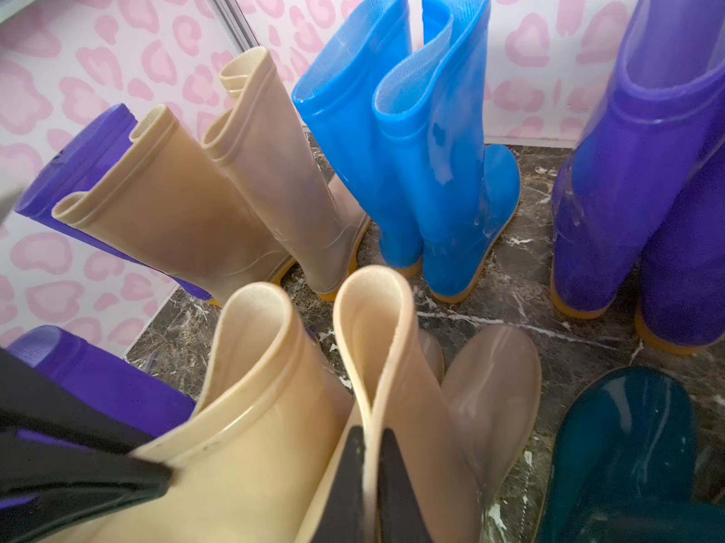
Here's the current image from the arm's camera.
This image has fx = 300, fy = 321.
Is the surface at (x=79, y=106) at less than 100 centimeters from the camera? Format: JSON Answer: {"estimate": true}
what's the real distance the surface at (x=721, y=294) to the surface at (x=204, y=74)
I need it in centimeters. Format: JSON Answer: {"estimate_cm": 81.3}
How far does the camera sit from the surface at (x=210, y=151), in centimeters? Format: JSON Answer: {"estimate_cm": 24.0}
